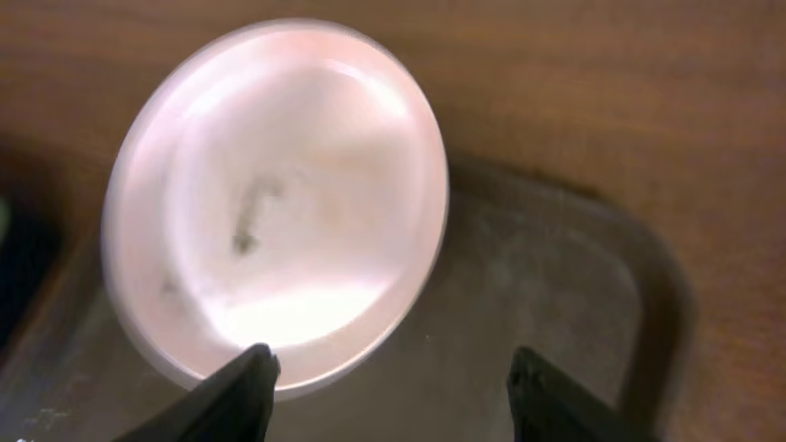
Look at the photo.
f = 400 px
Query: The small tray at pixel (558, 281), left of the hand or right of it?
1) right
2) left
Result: 1) right
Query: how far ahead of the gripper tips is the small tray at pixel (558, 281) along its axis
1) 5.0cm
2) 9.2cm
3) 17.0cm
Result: 2) 9.2cm
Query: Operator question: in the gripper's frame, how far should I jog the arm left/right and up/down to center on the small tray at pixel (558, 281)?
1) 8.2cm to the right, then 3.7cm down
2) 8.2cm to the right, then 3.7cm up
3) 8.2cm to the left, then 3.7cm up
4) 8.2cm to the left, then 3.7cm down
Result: 1) 8.2cm to the right, then 3.7cm down
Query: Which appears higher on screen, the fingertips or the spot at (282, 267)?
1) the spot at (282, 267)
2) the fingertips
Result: 1) the spot at (282, 267)
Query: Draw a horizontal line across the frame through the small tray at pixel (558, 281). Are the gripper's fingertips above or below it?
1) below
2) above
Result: 1) below
